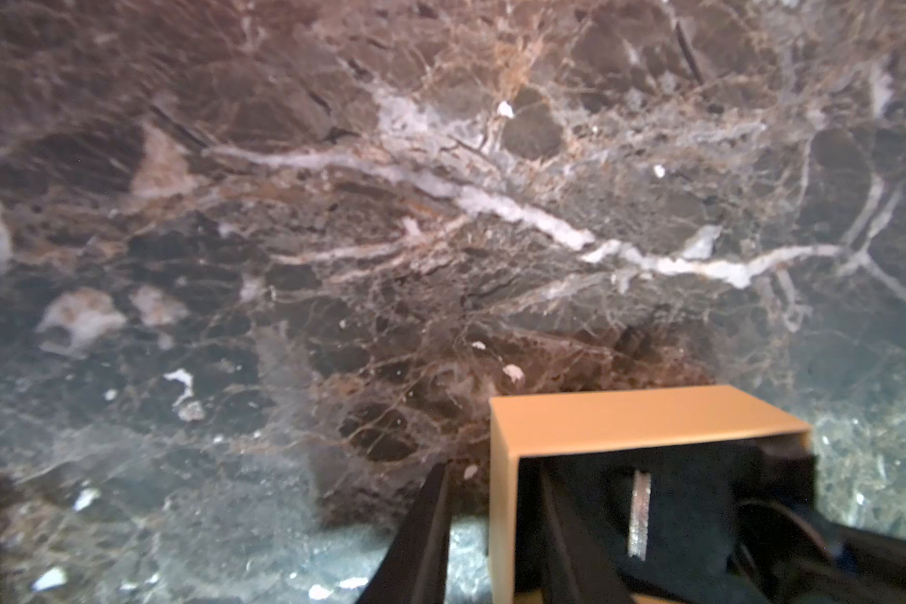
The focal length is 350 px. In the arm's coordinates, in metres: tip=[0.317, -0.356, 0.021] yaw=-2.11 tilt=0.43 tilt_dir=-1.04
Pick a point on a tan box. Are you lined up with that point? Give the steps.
Tan box: pixel (546, 425)
Going straight down, the gripper lands at: (490, 480)
Gap right in the picture ≈ 0.011 m
Gap up in the picture ≈ 0.019 m
Picture right, in the arm's axes = (cos(yaw), sin(yaw)) = (cos(-2.11), sin(-2.11)) = (-0.513, -0.858)
Picture up, in the arm's axes = (-sin(yaw), cos(yaw)) = (0.858, -0.513)
Move = gap right * picture right + gap up * picture up = 0.011 * (-0.513, -0.858) + 0.019 * (0.858, -0.513) = (0.011, -0.019) m
Goal = tip + move = (0.317, -0.356) + (0.011, -0.019) = (0.328, -0.375) m
Distance to move = sqrt(0.011^2 + (-0.019)^2) = 0.022 m
Lined up (within 0.02 m)? 0.022 >= 0.02, so no
